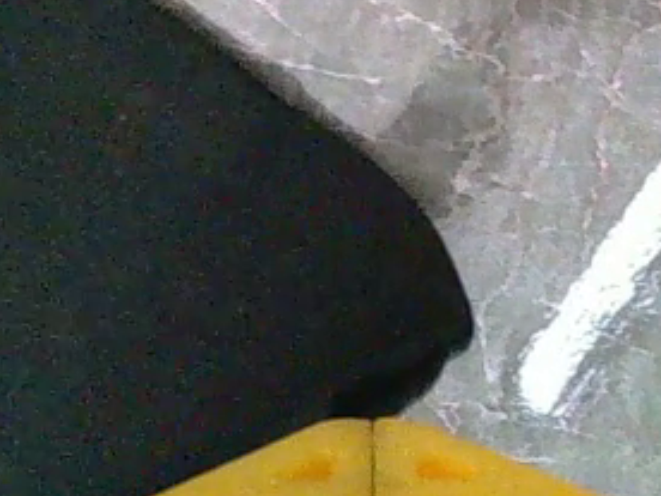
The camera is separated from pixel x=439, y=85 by 15 cm.
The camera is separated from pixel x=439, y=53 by 14 cm.
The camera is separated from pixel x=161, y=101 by 16 cm.
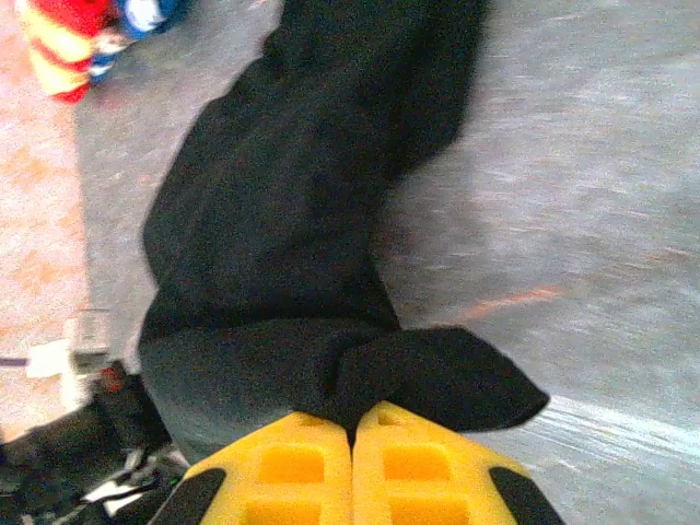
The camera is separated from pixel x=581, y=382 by 20 cm.
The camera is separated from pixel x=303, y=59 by 26 cm.
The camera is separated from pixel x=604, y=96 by 18 cm.
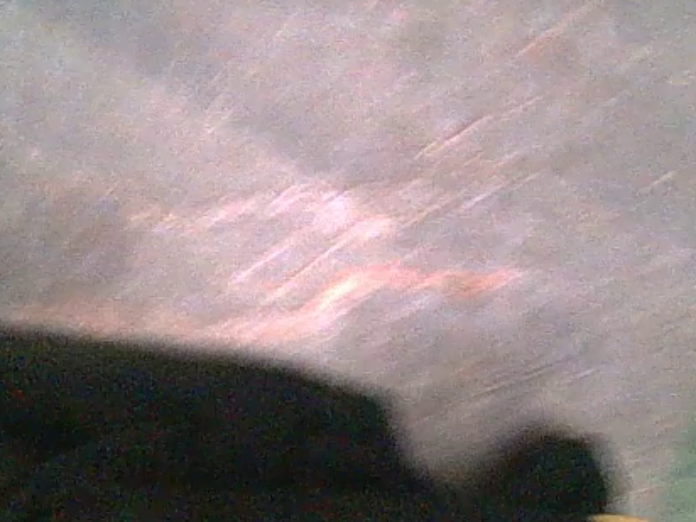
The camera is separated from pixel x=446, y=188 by 24 cm.
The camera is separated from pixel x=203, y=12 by 18 cm.
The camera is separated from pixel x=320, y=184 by 21 cm.
